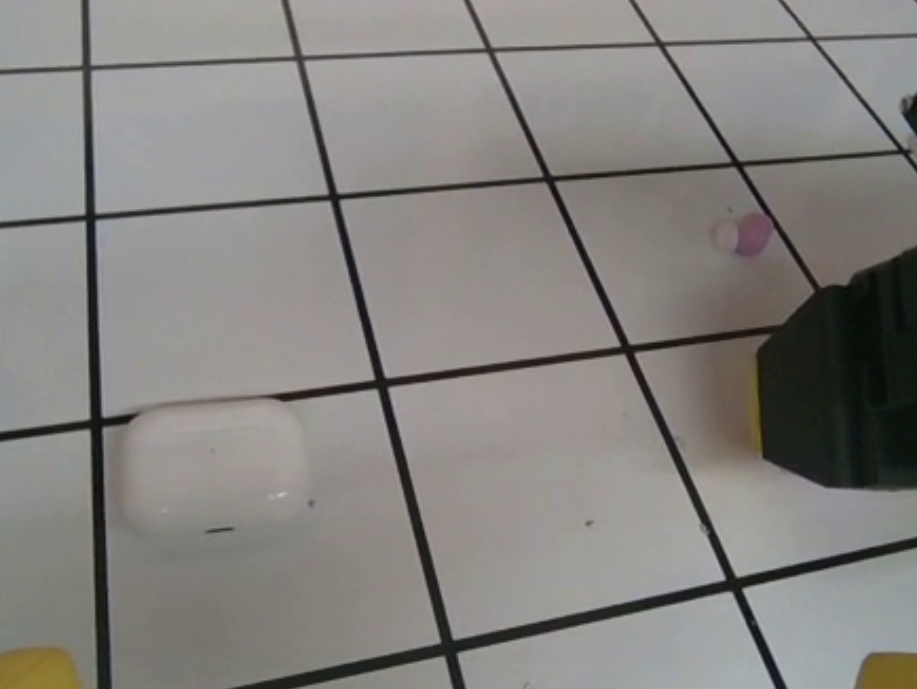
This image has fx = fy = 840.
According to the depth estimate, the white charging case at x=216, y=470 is 264 millimetres from the camera.
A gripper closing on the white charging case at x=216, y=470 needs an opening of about 61 millimetres.
